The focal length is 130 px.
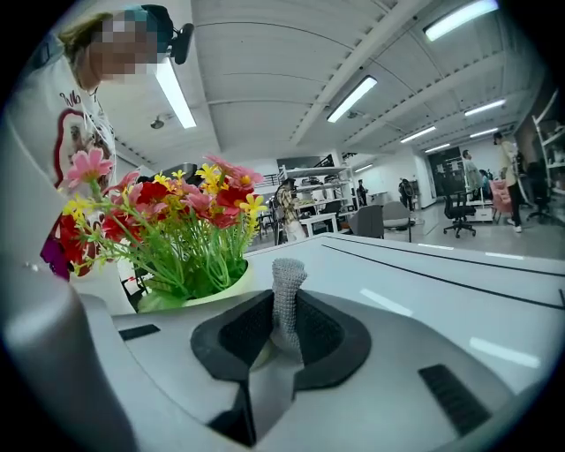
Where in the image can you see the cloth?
(289, 271)

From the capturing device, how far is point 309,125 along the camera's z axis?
100.48 inches

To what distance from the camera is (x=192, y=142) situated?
2369 millimetres

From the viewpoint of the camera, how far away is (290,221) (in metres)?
2.228

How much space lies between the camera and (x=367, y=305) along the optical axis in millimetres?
132

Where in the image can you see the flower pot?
[214, 290]

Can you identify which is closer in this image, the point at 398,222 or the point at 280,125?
the point at 398,222

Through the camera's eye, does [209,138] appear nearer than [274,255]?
No

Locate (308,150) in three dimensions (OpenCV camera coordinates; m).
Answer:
(0.733, -2.274, 3.755)

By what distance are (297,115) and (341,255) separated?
3.205 m

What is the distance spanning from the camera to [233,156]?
11.214 feet

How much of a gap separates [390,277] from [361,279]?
4.7 cm

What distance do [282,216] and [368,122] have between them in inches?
141.12

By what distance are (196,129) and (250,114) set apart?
44.13 inches

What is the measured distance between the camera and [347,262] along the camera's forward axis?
0.264 m

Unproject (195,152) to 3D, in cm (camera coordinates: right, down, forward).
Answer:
(-227.7, -184.4, 278.2)

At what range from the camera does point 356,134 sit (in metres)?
3.371

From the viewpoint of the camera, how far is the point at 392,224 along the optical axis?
1731mm
